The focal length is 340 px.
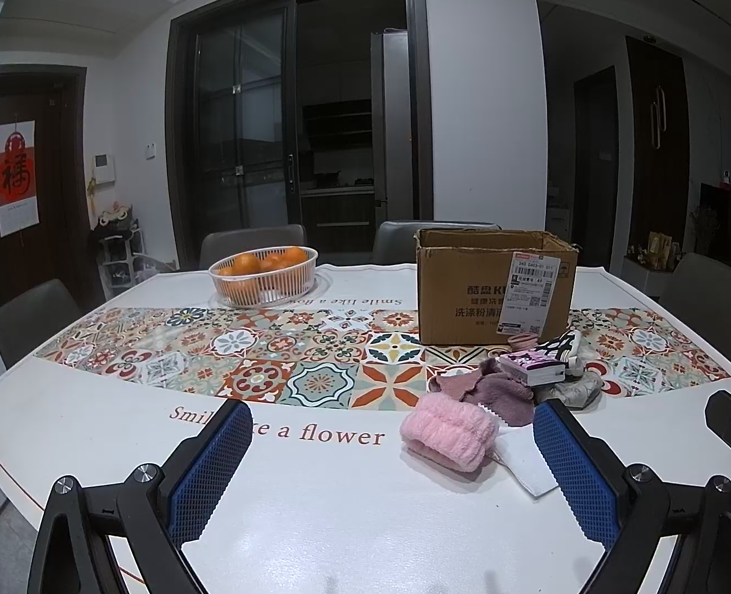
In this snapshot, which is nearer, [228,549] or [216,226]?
[228,549]

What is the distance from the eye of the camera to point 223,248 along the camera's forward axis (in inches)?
39.41

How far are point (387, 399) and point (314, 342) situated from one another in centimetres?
18.7

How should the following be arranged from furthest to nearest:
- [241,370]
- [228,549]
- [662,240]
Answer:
[662,240] > [241,370] > [228,549]

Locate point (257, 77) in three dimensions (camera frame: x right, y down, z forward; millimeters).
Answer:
(-647, -1257, 1597)

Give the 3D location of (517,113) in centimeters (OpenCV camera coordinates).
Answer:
(72.8, -90.9, 138.1)

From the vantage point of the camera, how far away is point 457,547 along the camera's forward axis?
0.205m

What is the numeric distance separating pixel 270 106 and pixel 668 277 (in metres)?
2.935

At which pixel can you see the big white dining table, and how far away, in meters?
(120, 460), 0.287 meters

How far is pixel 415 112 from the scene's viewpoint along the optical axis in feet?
4.921

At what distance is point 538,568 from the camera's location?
170 millimetres

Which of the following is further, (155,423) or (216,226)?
(216,226)

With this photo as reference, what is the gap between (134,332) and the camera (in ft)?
2.000

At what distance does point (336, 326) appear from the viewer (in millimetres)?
588

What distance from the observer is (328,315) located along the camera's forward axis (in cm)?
63.6

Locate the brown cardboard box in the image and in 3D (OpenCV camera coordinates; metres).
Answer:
(494,288), at (0.179, -0.012, 0.451)

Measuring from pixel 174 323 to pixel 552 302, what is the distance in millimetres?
713

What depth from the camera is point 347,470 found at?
0.965ft

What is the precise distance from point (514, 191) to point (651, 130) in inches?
67.09
